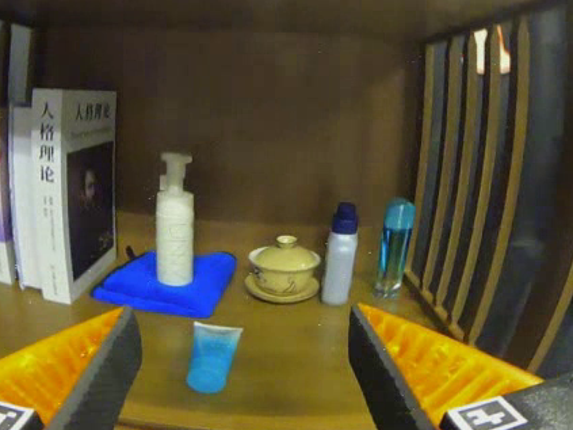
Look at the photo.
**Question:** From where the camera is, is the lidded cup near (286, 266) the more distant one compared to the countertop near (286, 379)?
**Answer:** Yes

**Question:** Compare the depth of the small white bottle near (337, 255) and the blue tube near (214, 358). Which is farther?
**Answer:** small white bottle

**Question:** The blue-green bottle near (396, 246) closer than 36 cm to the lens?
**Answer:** No

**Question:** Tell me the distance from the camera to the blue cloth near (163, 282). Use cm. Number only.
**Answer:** 49.2

